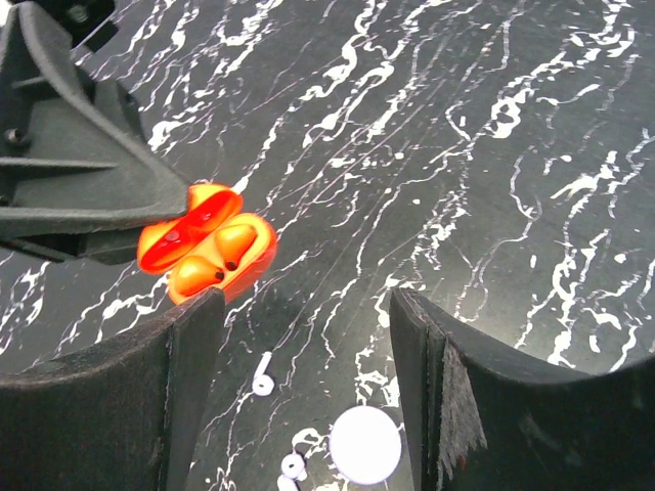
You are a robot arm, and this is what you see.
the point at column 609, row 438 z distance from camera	4 cm
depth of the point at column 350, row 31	43 cm
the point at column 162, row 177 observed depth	15 cm
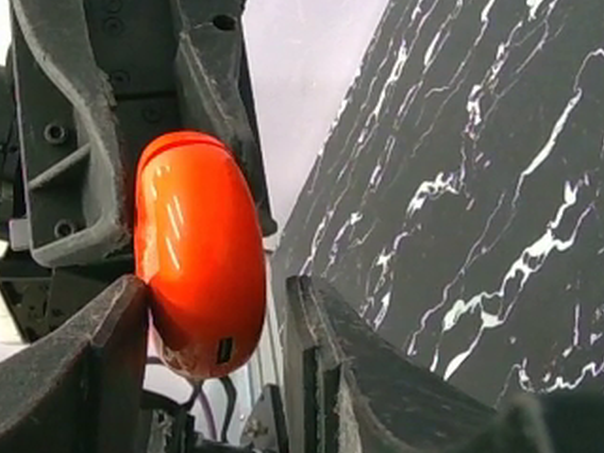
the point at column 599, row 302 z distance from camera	30 cm
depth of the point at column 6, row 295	35 cm
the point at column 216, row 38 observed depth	21 cm
